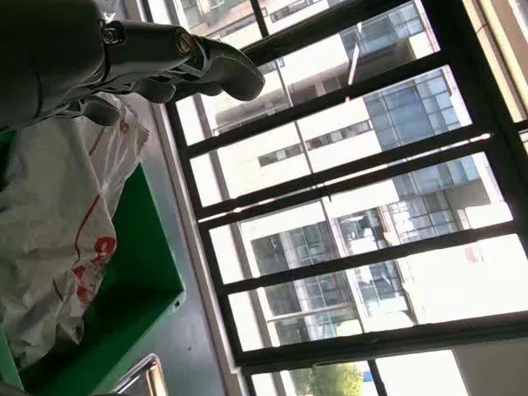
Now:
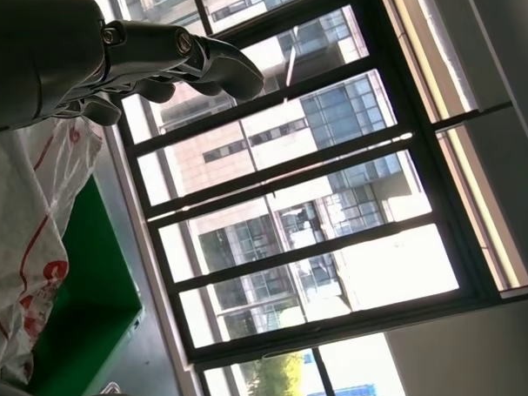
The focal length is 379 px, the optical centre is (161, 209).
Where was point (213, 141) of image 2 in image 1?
[268, 143]
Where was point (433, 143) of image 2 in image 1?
[516, 145]
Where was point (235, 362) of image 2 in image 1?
[284, 368]
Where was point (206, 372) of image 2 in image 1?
[254, 377]
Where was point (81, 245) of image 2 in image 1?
[130, 230]
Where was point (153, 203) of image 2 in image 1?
[204, 204]
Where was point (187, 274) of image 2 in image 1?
[237, 277]
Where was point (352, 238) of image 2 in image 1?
[419, 245]
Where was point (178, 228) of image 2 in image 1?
[230, 230]
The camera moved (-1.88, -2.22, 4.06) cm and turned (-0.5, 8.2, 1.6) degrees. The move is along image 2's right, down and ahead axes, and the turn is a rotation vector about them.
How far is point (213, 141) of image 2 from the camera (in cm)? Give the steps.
In image 1: (268, 143)
Lens distortion: small
Corrected for the turn = (268, 143) rotated by (0.5, -8.2, -1.6) degrees = (210, 139)
Parallax in x = 210 - 213 = -3 px, too small to triangulate
Depth ~ 290.5 cm
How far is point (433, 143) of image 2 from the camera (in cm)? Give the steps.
In image 1: (516, 145)
Lens distortion: small
Corrected for the turn = (516, 145) rotated by (0.5, -8.2, -1.6) degrees = (424, 141)
Parallax in x = 424 - 433 = -9 px, too small to triangulate
Depth ~ 243.7 cm
